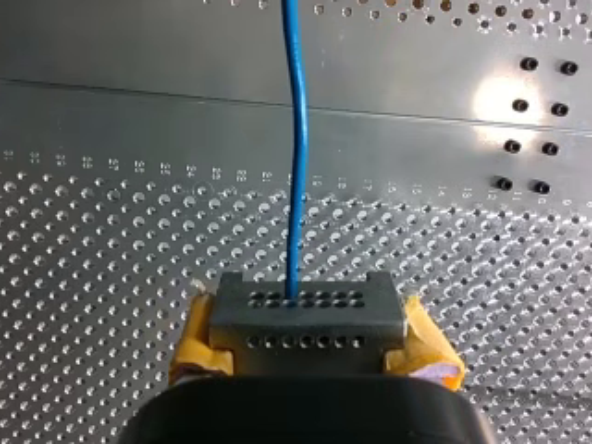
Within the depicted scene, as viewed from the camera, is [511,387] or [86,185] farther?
[511,387]

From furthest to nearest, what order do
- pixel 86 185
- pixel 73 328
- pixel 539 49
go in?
pixel 73 328 > pixel 86 185 > pixel 539 49

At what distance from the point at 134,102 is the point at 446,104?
23.6 centimetres

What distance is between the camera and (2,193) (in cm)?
44.3

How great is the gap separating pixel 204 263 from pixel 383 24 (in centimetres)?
23.1

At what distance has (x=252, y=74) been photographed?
419 millimetres

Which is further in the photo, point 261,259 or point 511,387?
point 511,387

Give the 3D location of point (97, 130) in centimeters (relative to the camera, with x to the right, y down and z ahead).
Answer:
(-15.2, -7.0, 42.9)

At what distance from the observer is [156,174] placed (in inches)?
17.30

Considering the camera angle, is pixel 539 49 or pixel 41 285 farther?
pixel 41 285

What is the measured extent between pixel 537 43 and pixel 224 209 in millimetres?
266

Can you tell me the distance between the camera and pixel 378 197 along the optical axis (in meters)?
0.445

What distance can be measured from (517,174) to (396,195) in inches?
3.73

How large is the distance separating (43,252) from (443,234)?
0.326 metres

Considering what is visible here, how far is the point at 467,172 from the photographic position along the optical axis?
0.440 m

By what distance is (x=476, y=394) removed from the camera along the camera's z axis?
49.6 cm

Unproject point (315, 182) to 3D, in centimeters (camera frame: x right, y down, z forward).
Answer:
(1.5, -3.1, 44.1)

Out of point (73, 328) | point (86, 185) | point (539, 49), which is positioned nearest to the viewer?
point (539, 49)

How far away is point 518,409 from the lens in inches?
19.69

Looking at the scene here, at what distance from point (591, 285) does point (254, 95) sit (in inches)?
12.56

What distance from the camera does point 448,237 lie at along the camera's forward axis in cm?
45.5

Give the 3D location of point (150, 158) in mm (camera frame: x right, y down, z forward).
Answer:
(-113, -50, 436)

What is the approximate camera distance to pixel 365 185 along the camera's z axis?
0.442 m
